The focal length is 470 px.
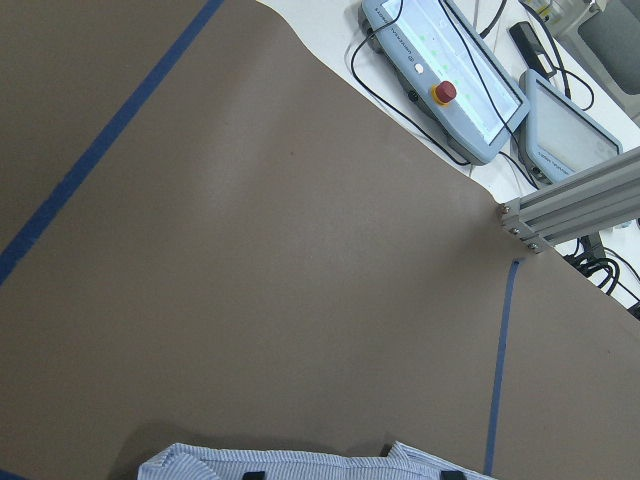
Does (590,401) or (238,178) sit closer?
(238,178)

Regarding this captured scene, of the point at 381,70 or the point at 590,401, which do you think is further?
the point at 381,70

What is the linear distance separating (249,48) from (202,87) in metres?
0.069

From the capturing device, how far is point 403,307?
1.343 feet

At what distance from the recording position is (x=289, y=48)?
43.3 cm

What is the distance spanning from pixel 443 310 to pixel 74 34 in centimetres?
37.2

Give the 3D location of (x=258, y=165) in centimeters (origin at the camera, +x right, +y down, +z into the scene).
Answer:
(-5.0, -6.2, 37.3)

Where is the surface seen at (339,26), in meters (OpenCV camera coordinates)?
(0.026, -0.302, 0.649)

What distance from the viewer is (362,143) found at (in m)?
0.446

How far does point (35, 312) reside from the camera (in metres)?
0.261

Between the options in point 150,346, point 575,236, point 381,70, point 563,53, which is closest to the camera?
point 150,346

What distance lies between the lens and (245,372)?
12.40 inches

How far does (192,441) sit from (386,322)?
0.181 m

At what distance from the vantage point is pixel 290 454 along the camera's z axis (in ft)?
0.990

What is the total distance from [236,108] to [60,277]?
0.188 m

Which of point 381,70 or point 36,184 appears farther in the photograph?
point 381,70

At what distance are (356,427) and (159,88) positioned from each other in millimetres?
293

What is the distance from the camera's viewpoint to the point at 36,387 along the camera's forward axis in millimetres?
250

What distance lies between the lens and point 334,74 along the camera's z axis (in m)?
0.456

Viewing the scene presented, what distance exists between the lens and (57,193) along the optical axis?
0.286 metres

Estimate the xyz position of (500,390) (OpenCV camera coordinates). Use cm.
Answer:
(17.1, 14.1, 44.2)

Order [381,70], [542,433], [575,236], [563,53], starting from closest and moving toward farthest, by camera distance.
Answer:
[542,433], [575,236], [381,70], [563,53]

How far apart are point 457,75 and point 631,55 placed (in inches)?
67.45
